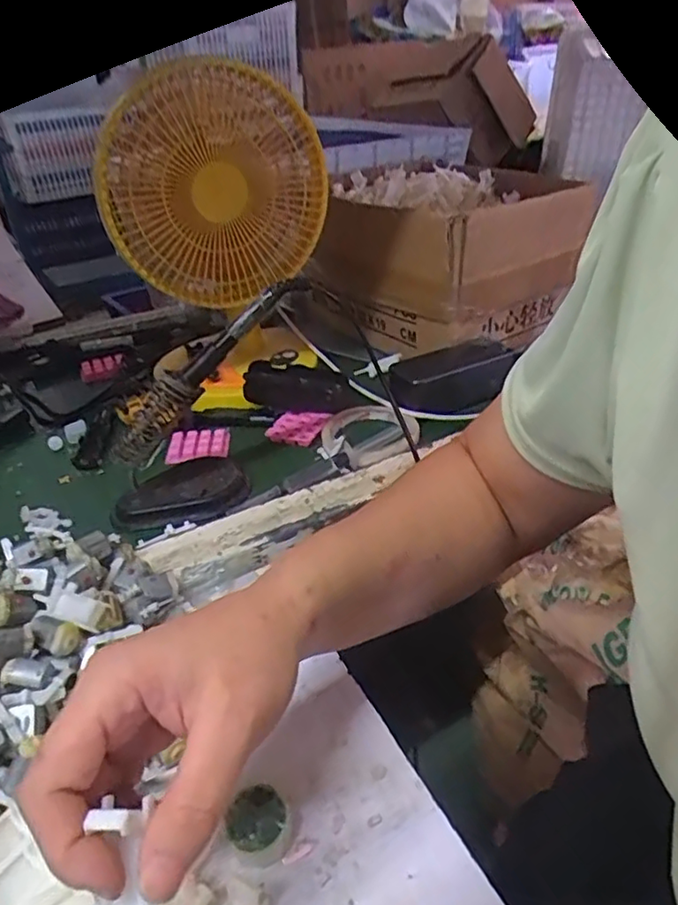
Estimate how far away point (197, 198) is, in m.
0.572
